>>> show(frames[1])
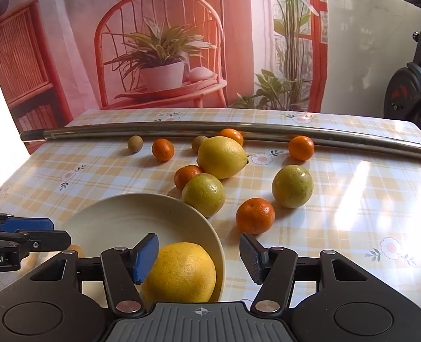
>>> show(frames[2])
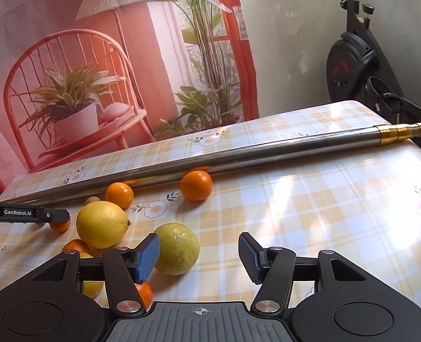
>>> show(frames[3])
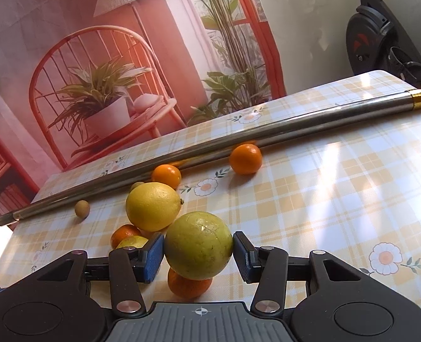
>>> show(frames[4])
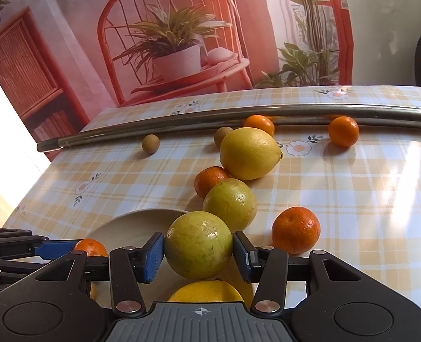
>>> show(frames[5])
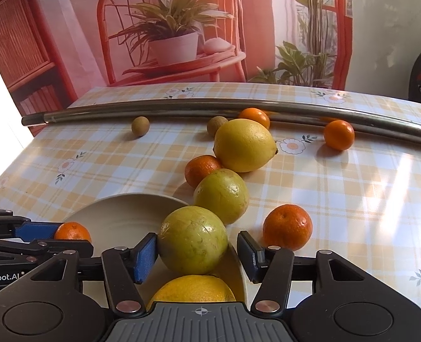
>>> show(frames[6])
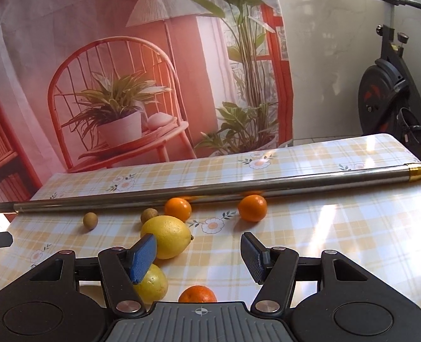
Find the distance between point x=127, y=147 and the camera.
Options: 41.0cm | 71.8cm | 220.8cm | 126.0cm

71.8cm

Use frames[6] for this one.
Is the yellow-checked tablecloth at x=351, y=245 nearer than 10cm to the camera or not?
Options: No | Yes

No

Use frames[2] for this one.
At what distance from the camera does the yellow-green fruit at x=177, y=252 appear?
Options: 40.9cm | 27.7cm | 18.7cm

18.7cm

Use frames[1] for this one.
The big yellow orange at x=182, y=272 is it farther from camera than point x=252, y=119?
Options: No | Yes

No

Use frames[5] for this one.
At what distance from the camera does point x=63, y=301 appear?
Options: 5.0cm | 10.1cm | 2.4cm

5.0cm

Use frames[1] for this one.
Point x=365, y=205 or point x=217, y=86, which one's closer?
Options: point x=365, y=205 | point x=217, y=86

point x=365, y=205

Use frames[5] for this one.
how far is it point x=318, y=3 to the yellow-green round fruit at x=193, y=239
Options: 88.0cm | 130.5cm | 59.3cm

88.0cm

